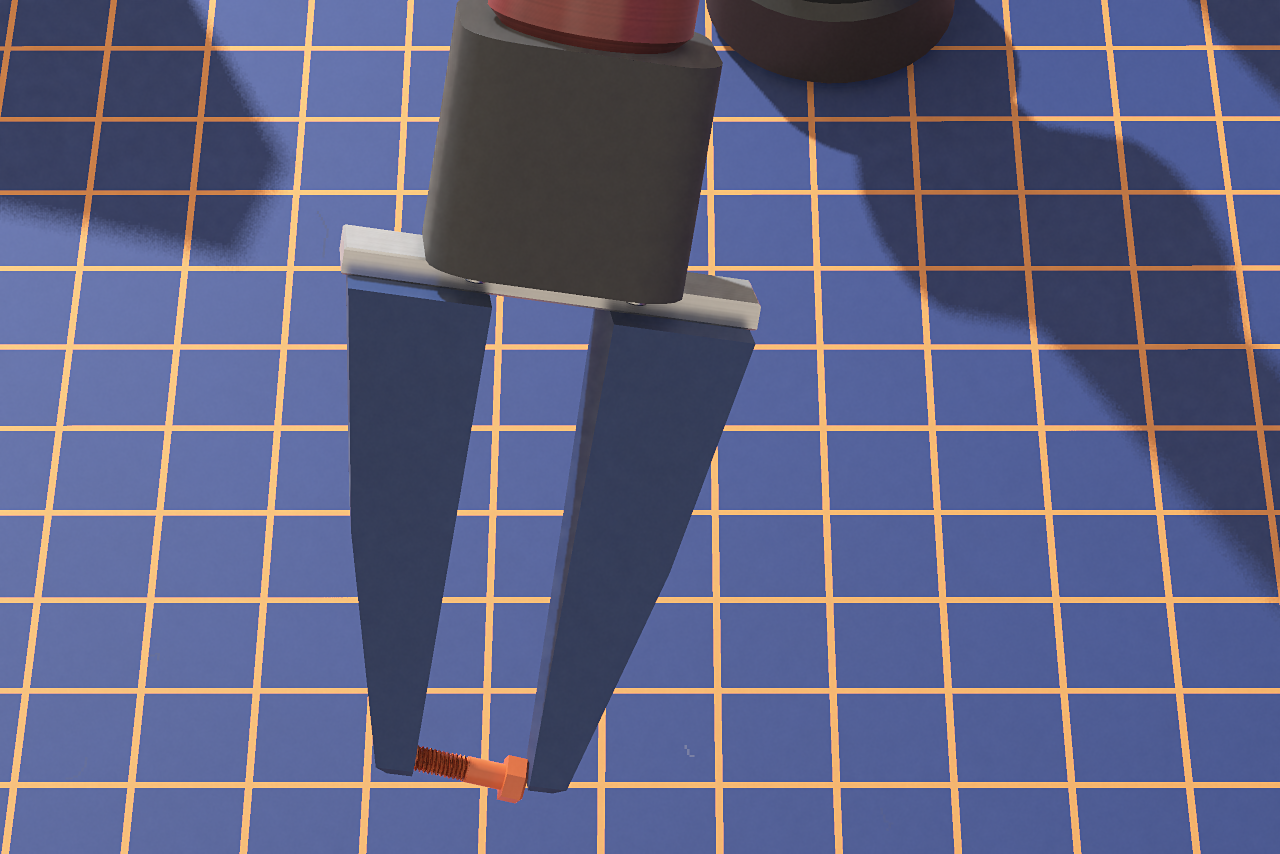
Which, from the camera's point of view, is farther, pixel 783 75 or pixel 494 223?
pixel 783 75

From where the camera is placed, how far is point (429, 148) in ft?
4.150

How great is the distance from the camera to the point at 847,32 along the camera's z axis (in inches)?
49.66

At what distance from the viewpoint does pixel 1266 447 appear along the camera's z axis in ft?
3.881

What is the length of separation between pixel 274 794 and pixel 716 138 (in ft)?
0.934

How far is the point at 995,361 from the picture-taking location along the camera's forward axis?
1.205 meters

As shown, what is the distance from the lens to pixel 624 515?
850 mm

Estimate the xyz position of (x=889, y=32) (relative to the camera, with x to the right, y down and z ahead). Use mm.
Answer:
(80, -126, 1266)

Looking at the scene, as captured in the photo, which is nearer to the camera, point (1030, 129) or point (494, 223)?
point (494, 223)

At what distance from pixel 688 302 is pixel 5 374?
41.3 cm

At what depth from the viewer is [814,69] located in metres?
1.274

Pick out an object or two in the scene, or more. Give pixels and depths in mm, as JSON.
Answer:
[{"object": "bolt", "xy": [477, 771], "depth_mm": 877}]

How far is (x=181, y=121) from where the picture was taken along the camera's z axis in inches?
50.12

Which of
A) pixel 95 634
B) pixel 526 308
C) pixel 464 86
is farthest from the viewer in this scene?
pixel 526 308

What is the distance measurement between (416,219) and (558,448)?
105mm

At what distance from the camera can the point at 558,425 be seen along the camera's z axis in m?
1.189

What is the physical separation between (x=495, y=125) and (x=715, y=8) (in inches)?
19.01

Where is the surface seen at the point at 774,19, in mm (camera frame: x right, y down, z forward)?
(43, -130, 1264)
